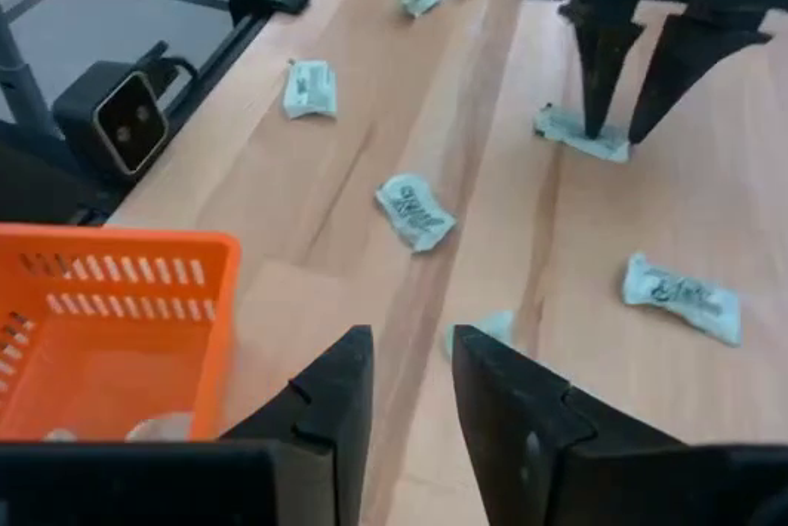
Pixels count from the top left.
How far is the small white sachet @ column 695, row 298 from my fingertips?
19.5 cm, roughly.
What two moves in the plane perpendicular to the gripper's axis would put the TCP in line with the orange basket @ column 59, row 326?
It's 15.0 cm left and 4.7 cm down in the gripper's frame.
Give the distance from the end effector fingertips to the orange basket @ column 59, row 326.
About 18.5 cm.
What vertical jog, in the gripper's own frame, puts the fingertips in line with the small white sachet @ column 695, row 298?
Move 4.2 cm down.
